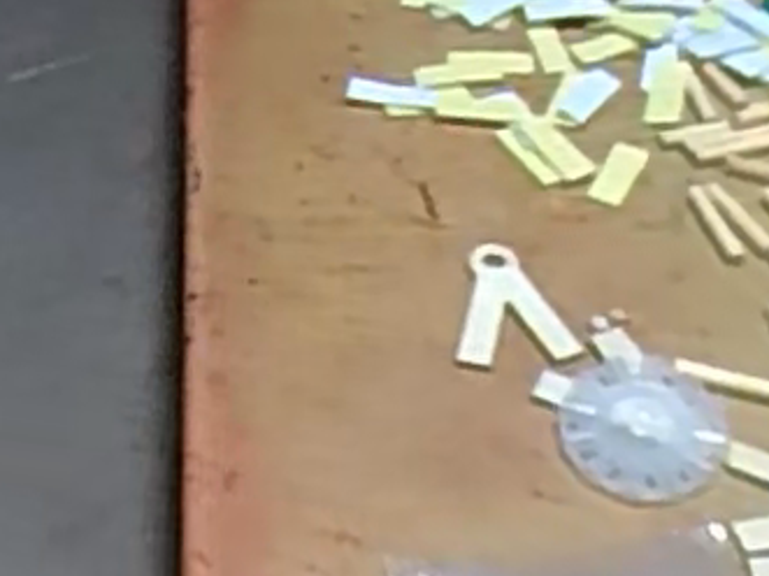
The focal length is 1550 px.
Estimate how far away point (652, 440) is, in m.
0.383
